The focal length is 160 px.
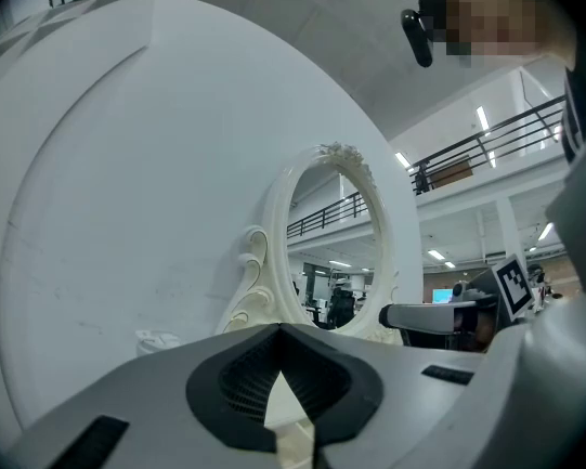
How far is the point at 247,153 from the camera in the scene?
449 millimetres

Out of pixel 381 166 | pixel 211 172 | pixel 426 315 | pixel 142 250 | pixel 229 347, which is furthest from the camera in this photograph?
pixel 381 166

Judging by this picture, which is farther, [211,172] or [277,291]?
[211,172]

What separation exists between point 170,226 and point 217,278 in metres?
0.159

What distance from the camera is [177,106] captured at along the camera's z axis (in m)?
0.358

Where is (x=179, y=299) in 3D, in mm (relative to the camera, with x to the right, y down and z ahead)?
(-242, 139, 288)

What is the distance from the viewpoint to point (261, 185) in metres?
0.450

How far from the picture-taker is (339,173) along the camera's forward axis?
2.064ft

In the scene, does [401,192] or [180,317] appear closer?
[180,317]

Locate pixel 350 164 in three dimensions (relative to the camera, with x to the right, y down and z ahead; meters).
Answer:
(0.226, -0.276, 0.600)

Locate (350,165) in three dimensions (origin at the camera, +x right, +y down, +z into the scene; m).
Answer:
(0.227, -0.273, 0.604)

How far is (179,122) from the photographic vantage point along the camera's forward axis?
356 mm

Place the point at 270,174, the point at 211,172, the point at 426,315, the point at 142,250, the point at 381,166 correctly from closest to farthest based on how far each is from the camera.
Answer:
the point at 426,315
the point at 142,250
the point at 211,172
the point at 270,174
the point at 381,166

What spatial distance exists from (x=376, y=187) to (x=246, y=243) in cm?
58.7

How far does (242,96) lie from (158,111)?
0.300 m

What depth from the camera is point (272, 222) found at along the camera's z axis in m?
0.367

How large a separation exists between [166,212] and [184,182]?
8.8cm

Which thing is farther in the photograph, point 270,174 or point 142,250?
point 270,174

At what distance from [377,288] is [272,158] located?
602 millimetres

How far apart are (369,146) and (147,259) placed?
1.180m

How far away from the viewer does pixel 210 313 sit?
0.315 m

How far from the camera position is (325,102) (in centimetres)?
78.0

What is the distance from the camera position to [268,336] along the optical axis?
0.084 metres
